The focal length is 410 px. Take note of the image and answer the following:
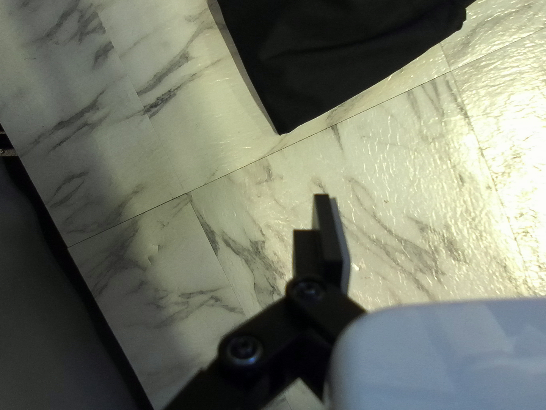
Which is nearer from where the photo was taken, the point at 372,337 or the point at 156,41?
the point at 372,337

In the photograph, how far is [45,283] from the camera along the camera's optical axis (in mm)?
466

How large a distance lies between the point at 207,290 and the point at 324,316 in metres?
0.392

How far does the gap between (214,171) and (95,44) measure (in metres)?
0.182

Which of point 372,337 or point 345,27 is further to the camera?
point 345,27

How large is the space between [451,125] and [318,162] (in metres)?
0.142

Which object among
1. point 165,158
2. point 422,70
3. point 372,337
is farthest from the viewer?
point 165,158

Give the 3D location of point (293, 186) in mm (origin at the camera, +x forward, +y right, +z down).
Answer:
(451, 23, -20)

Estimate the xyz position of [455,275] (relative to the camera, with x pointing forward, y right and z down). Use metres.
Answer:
(0.450, 0.200, 0.077)

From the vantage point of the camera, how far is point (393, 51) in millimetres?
401

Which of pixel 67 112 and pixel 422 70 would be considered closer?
pixel 422 70

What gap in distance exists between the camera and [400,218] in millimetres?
447

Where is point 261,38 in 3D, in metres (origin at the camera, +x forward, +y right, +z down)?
(0.408, -0.011, -0.161)

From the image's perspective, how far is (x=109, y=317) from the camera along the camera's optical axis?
1.592 feet

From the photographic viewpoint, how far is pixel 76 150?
464 millimetres

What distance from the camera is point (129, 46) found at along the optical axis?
1.462ft

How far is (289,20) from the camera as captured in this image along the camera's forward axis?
1.312 feet

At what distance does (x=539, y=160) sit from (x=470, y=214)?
8.7 cm

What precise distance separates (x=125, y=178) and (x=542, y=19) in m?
0.458

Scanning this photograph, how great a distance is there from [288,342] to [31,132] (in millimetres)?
470

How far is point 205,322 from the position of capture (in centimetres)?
47.8

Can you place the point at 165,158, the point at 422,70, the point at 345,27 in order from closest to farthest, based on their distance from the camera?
the point at 345,27 < the point at 422,70 < the point at 165,158

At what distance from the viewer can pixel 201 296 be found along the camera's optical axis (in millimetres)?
475
